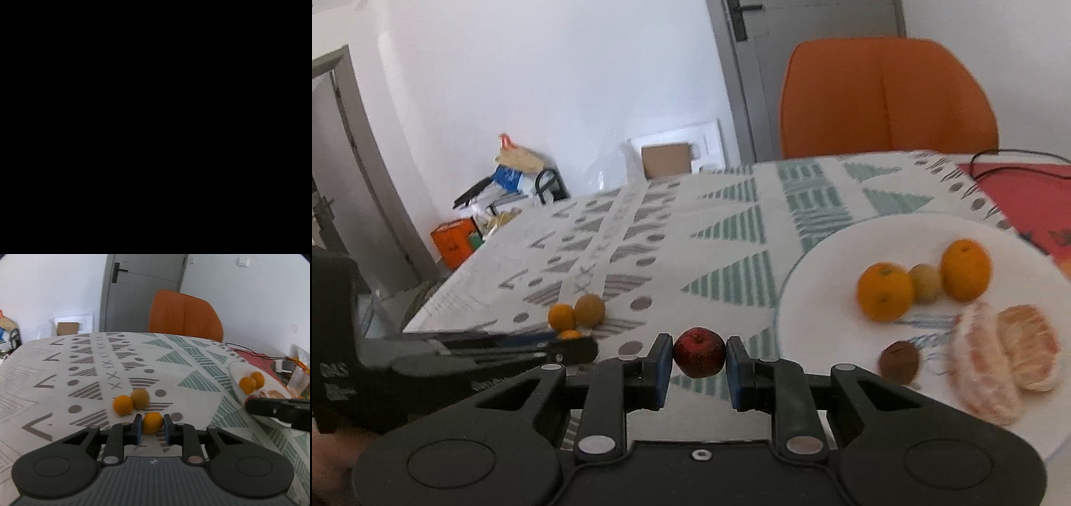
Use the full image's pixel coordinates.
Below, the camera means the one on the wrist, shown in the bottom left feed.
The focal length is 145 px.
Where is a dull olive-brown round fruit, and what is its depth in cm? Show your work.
Pixel: (140, 399)
Edge pixels: (136, 388), (144, 408)
Span in pixels = √((144 - 136)² + (408 - 388)²) = 22 px
Actual span ≈ 2.9 cm
Distance = focal length · actual span / span in pixels = 145 · 2.9 / 22 = 19.1 cm
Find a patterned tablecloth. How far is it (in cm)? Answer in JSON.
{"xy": [58, 374], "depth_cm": 20.3}
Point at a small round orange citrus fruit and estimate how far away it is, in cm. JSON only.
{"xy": [152, 422], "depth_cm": 14.0}
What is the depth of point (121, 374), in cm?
22.6
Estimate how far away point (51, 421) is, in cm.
13.6
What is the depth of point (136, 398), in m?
0.179
